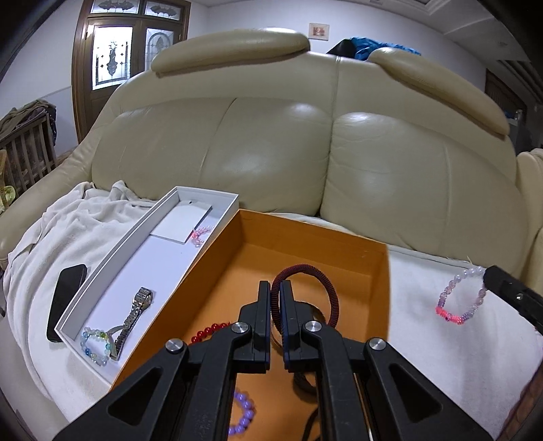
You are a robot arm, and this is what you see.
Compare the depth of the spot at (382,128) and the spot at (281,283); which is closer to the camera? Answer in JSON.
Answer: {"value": "spot at (281,283)"}
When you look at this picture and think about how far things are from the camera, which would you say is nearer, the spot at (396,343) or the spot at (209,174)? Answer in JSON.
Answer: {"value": "spot at (396,343)"}
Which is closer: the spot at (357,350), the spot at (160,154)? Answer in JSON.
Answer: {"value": "spot at (357,350)"}
